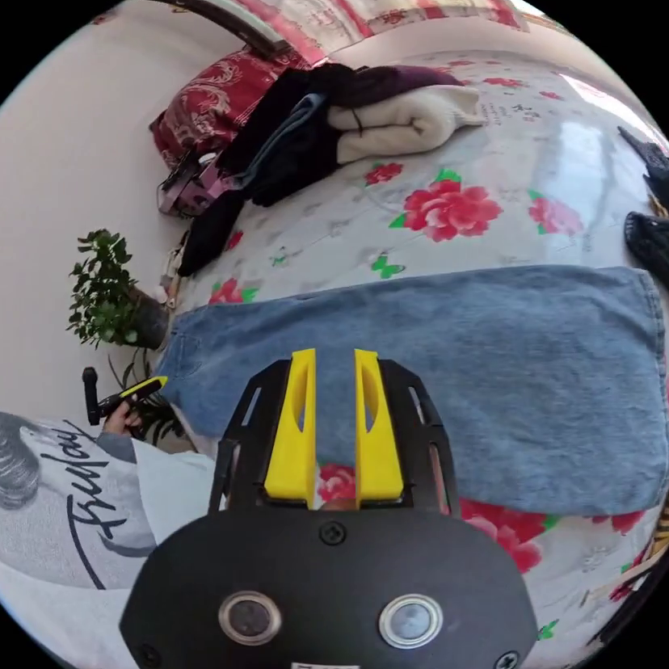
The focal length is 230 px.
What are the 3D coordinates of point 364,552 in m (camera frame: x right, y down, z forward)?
(0.008, 0.047, 0.036)

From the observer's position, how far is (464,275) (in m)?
0.242

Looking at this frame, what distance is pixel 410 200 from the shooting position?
332 millimetres

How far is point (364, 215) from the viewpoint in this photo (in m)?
0.370

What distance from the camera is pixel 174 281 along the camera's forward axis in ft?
2.577

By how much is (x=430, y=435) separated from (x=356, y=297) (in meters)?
0.244

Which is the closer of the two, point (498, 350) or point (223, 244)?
point (498, 350)

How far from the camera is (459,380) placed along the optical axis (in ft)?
0.675

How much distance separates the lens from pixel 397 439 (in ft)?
0.229

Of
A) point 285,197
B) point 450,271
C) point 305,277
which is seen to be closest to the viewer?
point 450,271

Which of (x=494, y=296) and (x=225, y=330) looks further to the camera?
(x=225, y=330)

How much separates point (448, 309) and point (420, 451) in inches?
8.26

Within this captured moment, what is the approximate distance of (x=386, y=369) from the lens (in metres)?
0.101

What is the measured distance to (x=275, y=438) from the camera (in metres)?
0.070

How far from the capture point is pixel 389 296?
28.1 cm

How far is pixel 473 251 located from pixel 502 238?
0.048 meters

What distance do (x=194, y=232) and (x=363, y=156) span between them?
23.49 inches

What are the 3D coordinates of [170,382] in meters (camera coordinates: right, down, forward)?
(-0.403, 0.111, 0.462)

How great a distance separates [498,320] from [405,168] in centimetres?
35.0

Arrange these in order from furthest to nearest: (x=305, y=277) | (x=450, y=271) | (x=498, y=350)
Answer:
(x=305, y=277) → (x=450, y=271) → (x=498, y=350)

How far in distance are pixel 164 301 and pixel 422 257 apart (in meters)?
0.931

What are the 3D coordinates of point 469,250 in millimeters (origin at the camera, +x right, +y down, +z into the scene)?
(171, -110, 254)
